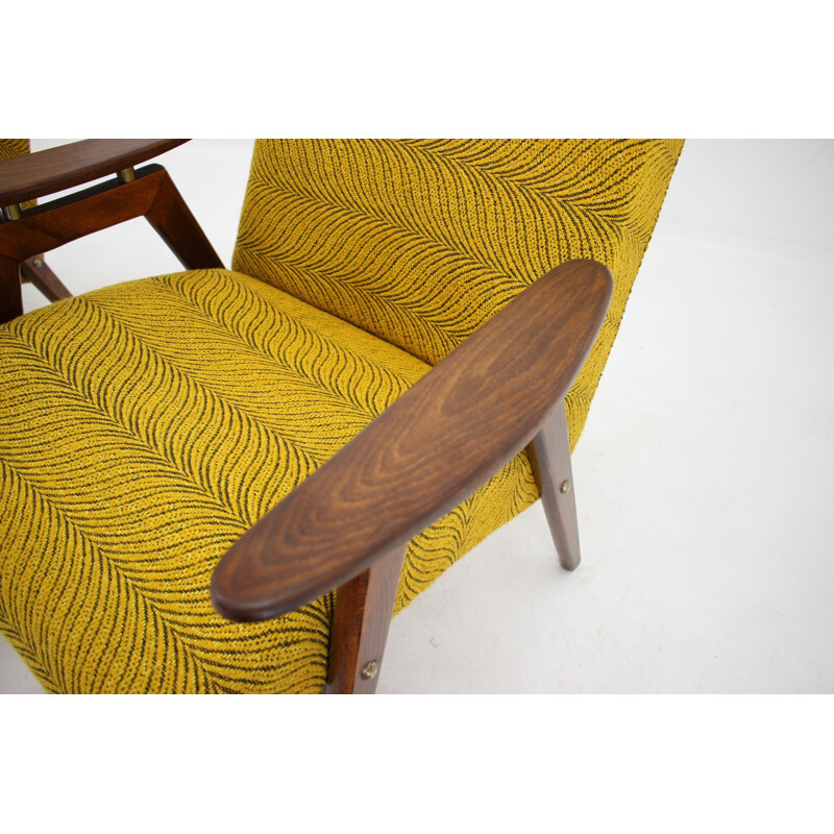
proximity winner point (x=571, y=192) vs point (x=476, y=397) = point (x=476, y=397)
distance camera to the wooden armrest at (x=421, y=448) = 1.0 m
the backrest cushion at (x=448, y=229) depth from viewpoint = 1.3 m
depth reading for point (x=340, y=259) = 1.4 m
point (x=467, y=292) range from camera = 1.3 m
